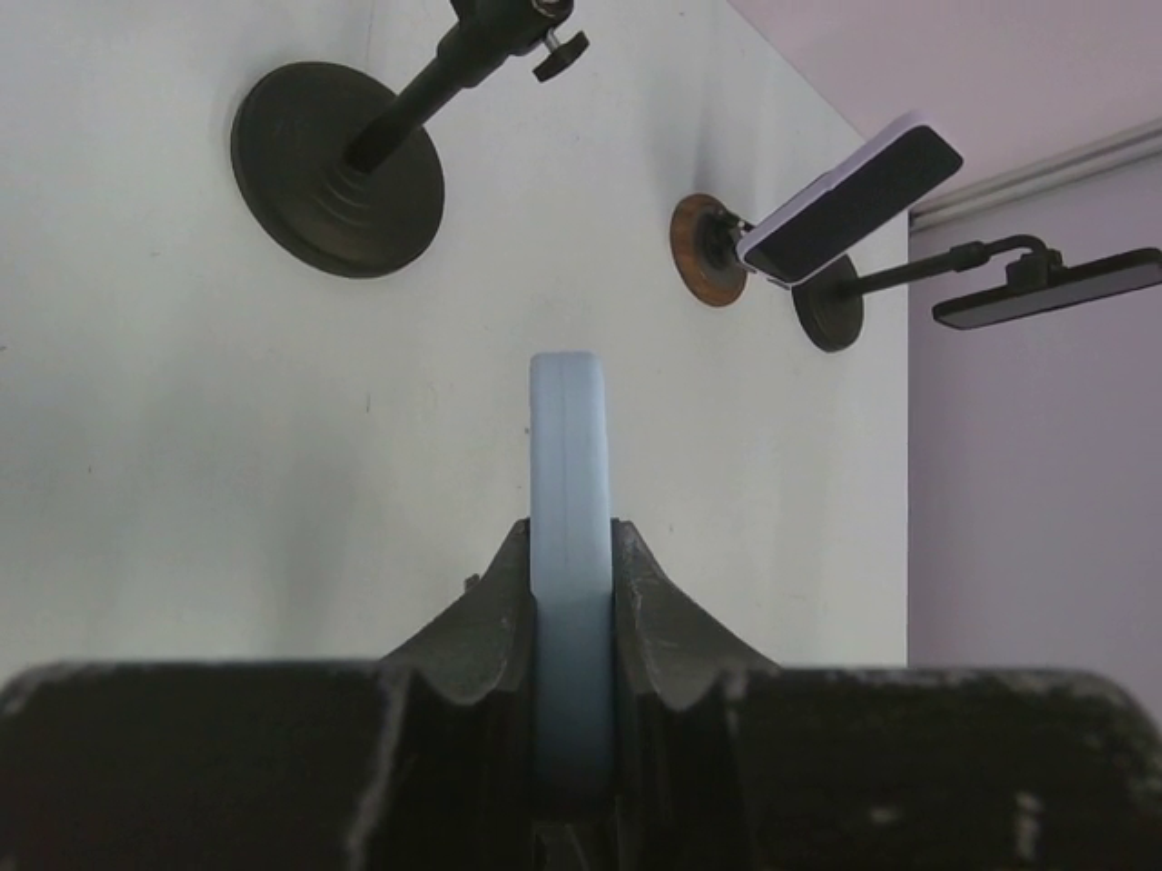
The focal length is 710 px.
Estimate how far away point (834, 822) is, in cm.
3.0
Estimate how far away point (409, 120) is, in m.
0.32
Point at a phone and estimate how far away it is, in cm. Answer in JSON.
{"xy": [569, 474], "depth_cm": 11.1}
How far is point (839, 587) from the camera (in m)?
0.67
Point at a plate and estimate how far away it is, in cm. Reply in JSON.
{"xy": [1052, 289], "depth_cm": 51.3}
